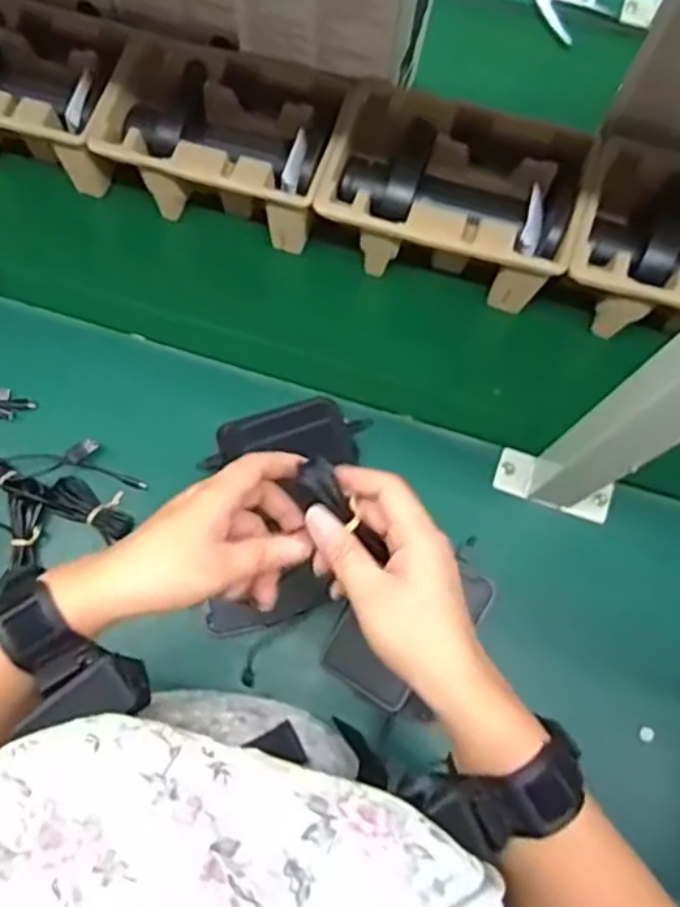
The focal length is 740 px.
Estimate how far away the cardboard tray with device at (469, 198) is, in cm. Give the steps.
Edge pixels: (316, 189), (569, 252)
Real span ≈ 24.4 cm
Span in the image = √((569 − 316)² + (252 − 189)²) = 261 px
Depth = focal length × real span / span in the image = 740 × 24.4 / 261 = 69.2 cm
